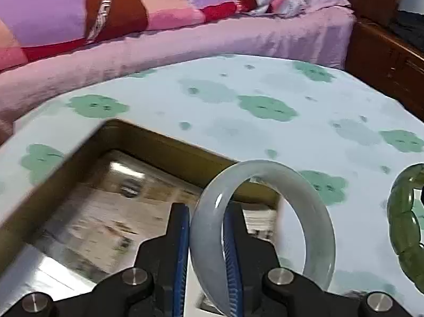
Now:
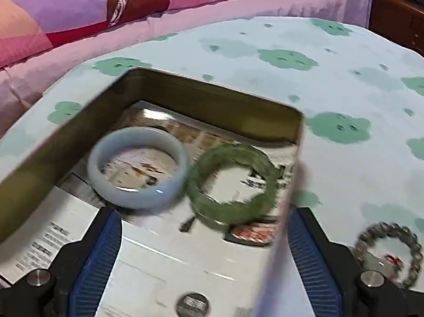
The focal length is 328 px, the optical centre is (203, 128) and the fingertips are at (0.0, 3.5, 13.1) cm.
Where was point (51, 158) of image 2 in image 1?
[26, 216]
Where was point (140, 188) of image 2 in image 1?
[113, 250]
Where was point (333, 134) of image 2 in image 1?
[309, 194]
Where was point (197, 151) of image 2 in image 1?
[172, 211]
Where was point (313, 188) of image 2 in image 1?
[286, 253]
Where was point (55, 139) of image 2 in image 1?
[27, 198]
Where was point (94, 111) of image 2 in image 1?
[69, 166]
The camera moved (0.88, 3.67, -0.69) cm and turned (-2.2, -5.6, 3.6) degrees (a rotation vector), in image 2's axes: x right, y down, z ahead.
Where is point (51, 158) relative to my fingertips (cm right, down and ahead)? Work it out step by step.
In image 1: (26, 216)
Lens distortion: too large to triangulate
Depth ≈ 19.8 cm
Right of the camera ≈ -10.0 cm
Down from the camera ≈ 2.0 cm
From the fingertips = (right, down, depth) − fingertips = (-10.0, 2.0, 19.8) − (0.0, 3.5, 13.1) = (-10.0, -1.5, 6.7) cm
Would closing now pinch that exact spot? no
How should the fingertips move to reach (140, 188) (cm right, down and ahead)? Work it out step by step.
In image 1: (113, 250)
Lens distortion: too large to triangulate
Depth ≈ 20.5 cm
Right of the camera ≈ -4.0 cm
Down from the camera ≈ 3.9 cm
From the fingertips = (right, down, depth) − fingertips = (-4.0, 3.9, 20.5) − (0.0, 3.5, 13.1) = (-4.0, 0.4, 7.4) cm
Would closing now pinch that exact spot? no
